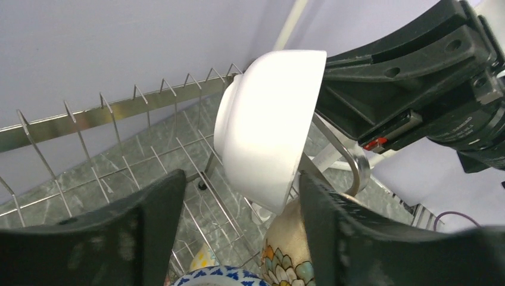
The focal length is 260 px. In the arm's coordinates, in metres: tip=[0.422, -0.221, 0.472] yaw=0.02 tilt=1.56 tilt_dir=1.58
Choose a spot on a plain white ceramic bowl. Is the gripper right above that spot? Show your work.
Plain white ceramic bowl: at (268, 108)
Spot straight below the gripper: (241, 174)
Gap right in the image ≈ 0.002 m
Gap up in the image ≈ 0.015 m
Image right, in the arm's axes = (cos(yaw), sin(yaw)) = (cos(0.02), sin(0.02)) = (1.000, 0.020)
Image up, in the arm's axes = (-sin(yaw), cos(yaw)) = (-0.020, 1.000)
Move = gap right * image right + gap up * image up = 0.002 * (1.000, 0.020) + 0.015 * (-0.020, 1.000) = (0.002, 0.015) m
Target = tip + move = (0.422, -0.221) + (0.002, 0.015) = (0.424, -0.206) m
Length of the move = sqrt(0.002^2 + 0.015^2) = 0.015 m
Lined up (within 0.02 m)? 0.015 < 0.02, so yes
